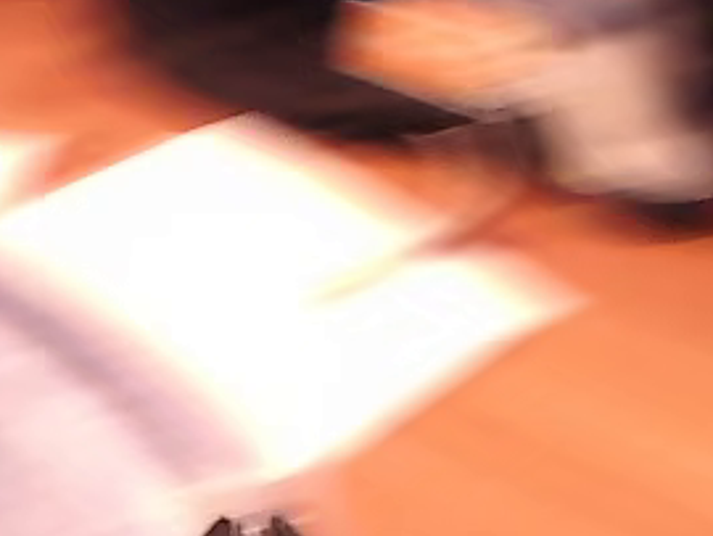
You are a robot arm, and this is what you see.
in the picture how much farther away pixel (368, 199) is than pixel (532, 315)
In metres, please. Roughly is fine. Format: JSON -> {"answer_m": 0.07}
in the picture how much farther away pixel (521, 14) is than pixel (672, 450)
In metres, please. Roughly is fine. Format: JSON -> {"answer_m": 0.18}
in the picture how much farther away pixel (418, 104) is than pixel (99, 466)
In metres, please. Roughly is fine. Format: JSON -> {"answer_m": 0.13}
